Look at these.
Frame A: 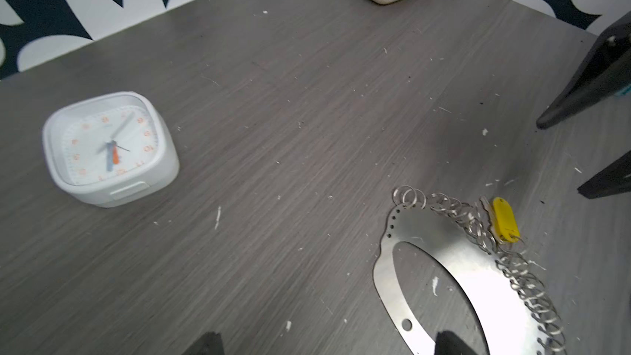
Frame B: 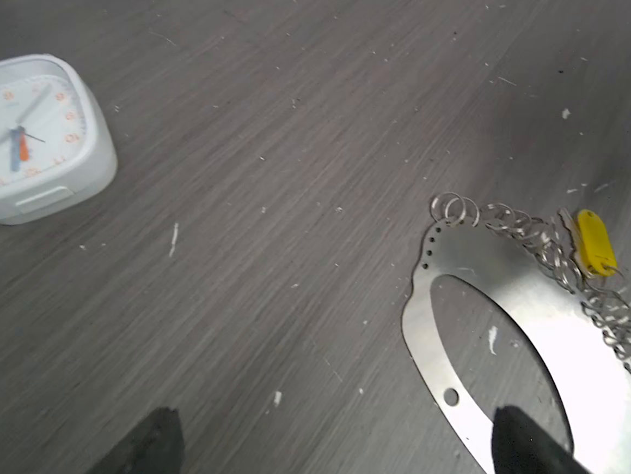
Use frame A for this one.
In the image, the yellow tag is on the right.
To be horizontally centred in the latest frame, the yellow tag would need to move left.
